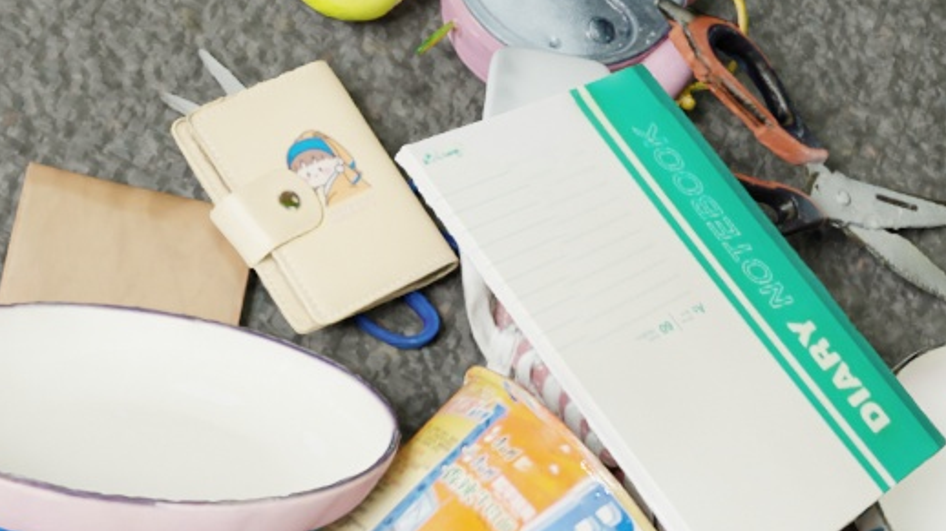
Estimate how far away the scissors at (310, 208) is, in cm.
75.5
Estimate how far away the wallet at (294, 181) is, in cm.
73.2
